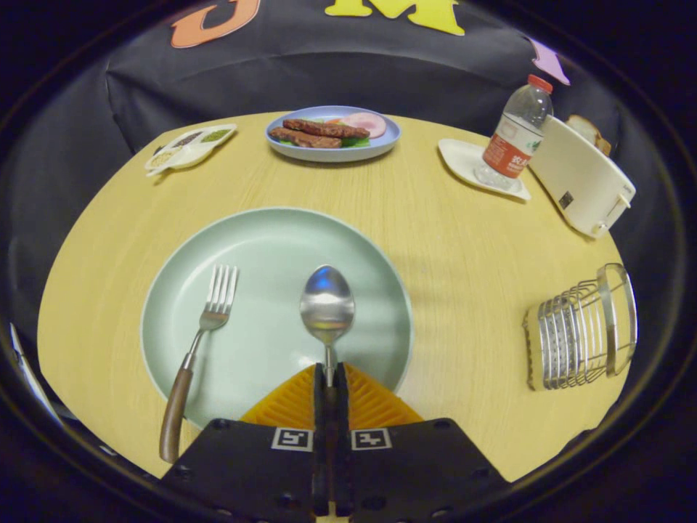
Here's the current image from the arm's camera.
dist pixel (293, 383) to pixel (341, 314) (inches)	3
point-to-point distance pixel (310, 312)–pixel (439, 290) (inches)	5
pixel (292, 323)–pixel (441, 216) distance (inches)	8
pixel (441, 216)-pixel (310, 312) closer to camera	pixel (310, 312)
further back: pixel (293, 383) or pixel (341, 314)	pixel (341, 314)
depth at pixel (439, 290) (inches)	8
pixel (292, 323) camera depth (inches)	7
